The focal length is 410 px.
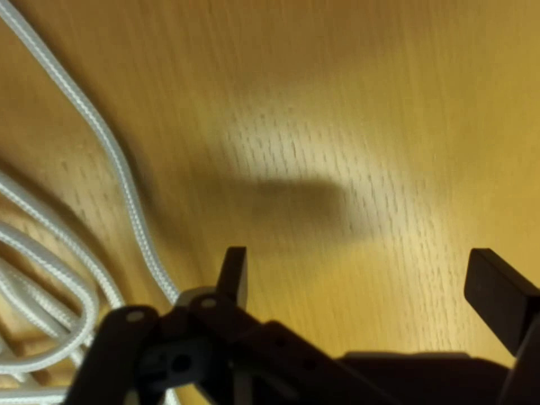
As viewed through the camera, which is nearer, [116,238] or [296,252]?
[116,238]

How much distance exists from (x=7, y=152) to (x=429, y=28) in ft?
0.629

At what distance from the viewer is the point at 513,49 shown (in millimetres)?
205

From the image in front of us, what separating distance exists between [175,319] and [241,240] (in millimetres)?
85

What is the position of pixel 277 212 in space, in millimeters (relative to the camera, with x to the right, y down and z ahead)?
(4, 5, 199)

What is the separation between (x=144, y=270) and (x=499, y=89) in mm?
197

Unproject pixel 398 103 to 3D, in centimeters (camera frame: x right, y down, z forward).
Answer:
(6.2, -4.8, 19.8)

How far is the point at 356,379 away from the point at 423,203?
0.156m

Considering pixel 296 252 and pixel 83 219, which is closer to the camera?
pixel 83 219

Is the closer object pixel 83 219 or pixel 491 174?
pixel 83 219

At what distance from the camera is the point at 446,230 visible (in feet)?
0.729

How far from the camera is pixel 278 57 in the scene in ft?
0.592

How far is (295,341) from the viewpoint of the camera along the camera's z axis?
91 mm

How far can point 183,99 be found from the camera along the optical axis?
176 mm

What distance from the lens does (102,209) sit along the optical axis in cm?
18.1

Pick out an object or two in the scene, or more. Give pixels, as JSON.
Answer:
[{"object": "string", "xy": [122, 169]}]

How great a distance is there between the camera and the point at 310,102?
0.618ft

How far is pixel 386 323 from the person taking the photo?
229 mm
